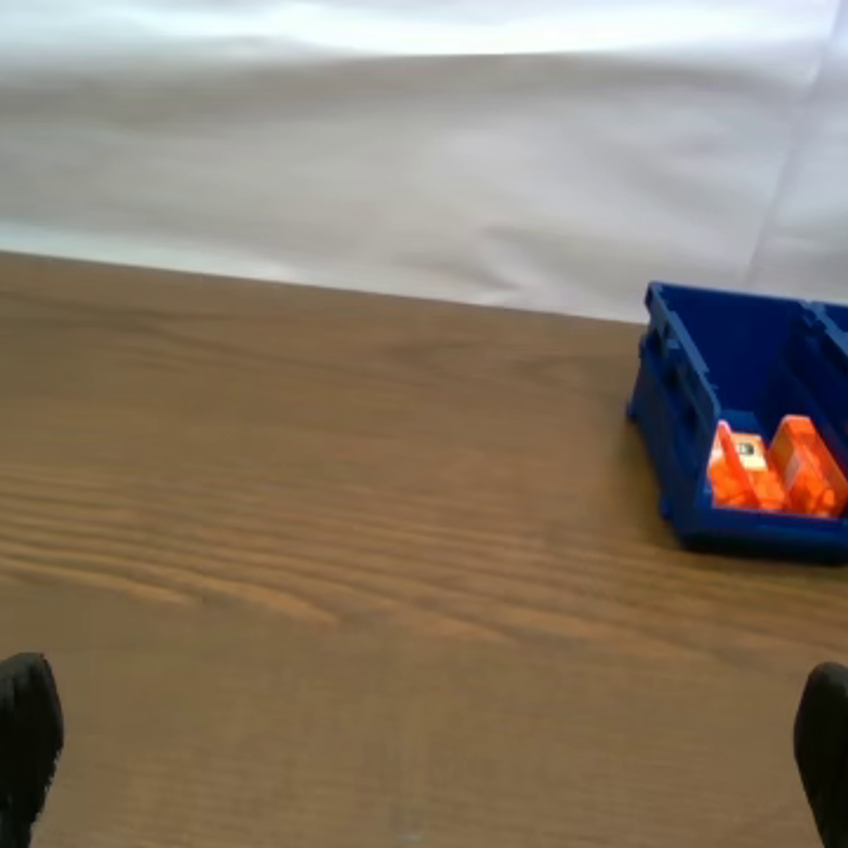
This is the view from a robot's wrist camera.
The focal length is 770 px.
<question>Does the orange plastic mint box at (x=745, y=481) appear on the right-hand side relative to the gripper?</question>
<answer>Yes.</answer>
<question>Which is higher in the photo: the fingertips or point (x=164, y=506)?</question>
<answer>Point (x=164, y=506).</answer>
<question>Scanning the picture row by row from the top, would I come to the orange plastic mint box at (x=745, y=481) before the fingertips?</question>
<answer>Yes.</answer>
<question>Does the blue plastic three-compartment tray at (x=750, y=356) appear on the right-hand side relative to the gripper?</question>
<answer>Yes.</answer>
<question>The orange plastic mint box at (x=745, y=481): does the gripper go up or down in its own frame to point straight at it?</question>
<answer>Down.</answer>
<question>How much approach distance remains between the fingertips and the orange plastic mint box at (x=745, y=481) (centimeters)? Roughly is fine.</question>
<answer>About 27 centimeters.</answer>
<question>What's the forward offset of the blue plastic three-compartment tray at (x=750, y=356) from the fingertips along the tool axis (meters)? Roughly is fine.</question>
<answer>About 0.38 meters.</answer>
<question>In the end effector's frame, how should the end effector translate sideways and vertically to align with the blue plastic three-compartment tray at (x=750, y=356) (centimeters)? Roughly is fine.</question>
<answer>Right by 18 centimeters / down by 10 centimeters.</answer>
